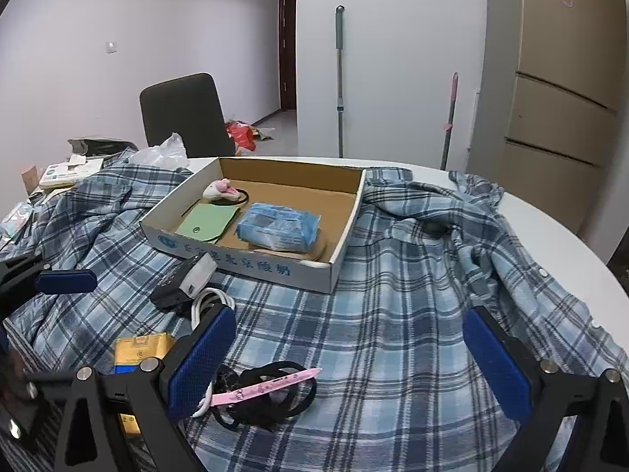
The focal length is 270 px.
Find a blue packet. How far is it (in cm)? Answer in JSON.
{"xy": [285, 229], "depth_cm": 25.3}
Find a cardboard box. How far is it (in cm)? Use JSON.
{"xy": [327, 191], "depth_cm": 38.7}
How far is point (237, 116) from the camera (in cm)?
285.2
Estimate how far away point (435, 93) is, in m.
1.19
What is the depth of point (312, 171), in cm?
37.6
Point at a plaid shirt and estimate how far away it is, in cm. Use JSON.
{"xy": [405, 423], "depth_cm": 14.6}
